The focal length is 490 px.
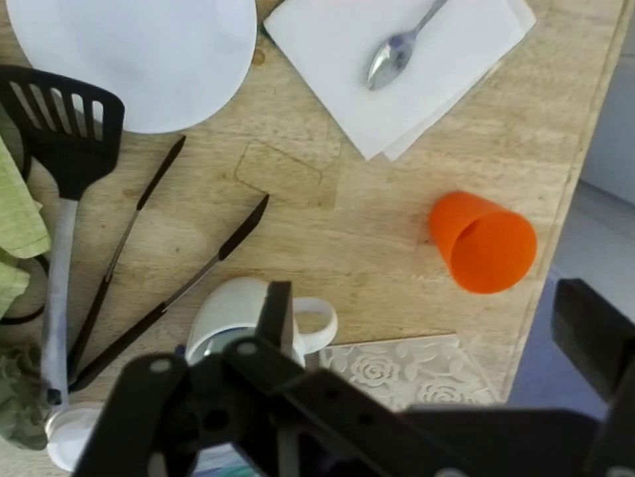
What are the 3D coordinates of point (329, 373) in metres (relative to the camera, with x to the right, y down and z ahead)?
(0.002, 0.027, 0.097)

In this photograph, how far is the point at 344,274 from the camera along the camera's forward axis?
0.480 meters

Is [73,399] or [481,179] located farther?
[73,399]

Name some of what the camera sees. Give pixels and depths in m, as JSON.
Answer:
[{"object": "spoon", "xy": [391, 60], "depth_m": 0.392}, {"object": "spatula", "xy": [74, 146], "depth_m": 0.389}, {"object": "orange cup", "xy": [484, 241], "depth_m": 0.438}, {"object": "mug", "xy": [229, 305], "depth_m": 0.387}]

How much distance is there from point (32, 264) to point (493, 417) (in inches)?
17.68

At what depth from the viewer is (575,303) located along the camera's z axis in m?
0.143

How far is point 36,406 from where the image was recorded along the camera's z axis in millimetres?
455

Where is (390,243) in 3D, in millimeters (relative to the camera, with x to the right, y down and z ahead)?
(72, 5, 472)

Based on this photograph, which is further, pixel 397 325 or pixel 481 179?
pixel 397 325

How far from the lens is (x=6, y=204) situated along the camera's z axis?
0.388 m

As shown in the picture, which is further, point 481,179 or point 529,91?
point 481,179

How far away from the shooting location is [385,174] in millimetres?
443

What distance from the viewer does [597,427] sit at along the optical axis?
8.0cm

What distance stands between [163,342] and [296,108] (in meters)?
0.263

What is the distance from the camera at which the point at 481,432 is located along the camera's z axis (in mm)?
88

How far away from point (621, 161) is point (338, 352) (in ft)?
2.046

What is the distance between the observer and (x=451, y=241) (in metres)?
0.409
